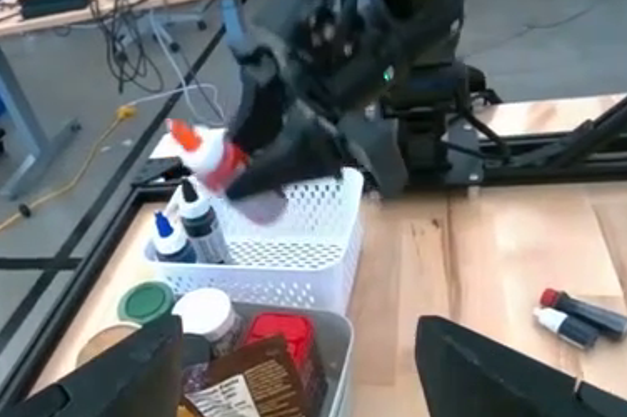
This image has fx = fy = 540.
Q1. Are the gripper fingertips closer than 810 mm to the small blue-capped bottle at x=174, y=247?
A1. Yes

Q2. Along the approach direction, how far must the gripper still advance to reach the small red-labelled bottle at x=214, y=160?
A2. Around 262 mm

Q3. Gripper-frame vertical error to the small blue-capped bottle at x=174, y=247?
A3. Down 114 mm

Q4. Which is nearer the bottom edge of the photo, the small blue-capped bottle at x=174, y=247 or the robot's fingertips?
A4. The robot's fingertips

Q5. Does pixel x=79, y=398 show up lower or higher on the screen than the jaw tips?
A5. Lower

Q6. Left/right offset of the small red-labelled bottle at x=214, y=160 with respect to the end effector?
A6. Left 38 mm

